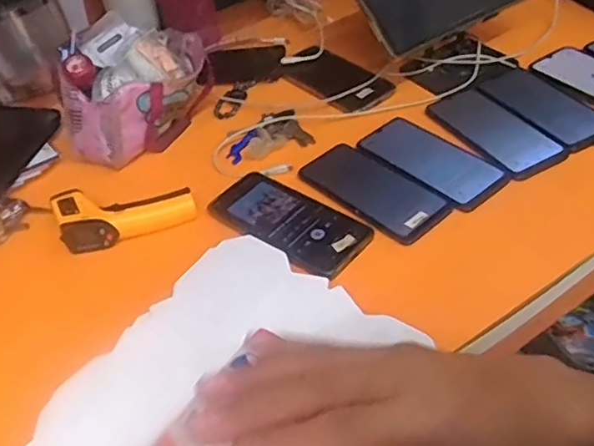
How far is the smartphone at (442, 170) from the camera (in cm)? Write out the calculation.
Edge pixels: (379, 128), (490, 195)
Actual span across the view ~ 14.1 cm
Span in pixels = sqrt((490 - 379)**2 + (195 - 128)**2) = 130 px
Focal length ~ 580 px
Depth = focal length * actual span / span in pixels = 580 * 14.1 / 130 = 62.9 cm
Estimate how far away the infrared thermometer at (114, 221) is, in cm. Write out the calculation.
Edge pixels: (58, 224), (195, 202)
Actual span across the view ~ 14.5 cm
Span in pixels = sqrt((195 - 58)**2 + (224 - 202)**2) = 139 px
Depth = focal length * actual span / span in pixels = 580 * 14.5 / 139 = 60.5 cm
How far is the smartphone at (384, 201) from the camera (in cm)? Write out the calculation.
Edge pixels: (319, 156), (432, 227)
Actual span across the view ~ 14.0 cm
Span in pixels = sqrt((432 - 319)**2 + (227 - 156)**2) = 133 px
Depth = focal length * actual span / span in pixels = 580 * 14.0 / 133 = 61.1 cm
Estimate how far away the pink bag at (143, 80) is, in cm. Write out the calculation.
Edge pixels: (111, 11), (112, 168)
Actual span across the view ~ 19.0 cm
Span in pixels = sqrt((112 - 111)**2 + (168 - 11)**2) = 157 px
Depth = focal length * actual span / span in pixels = 580 * 19.0 / 157 = 70.2 cm
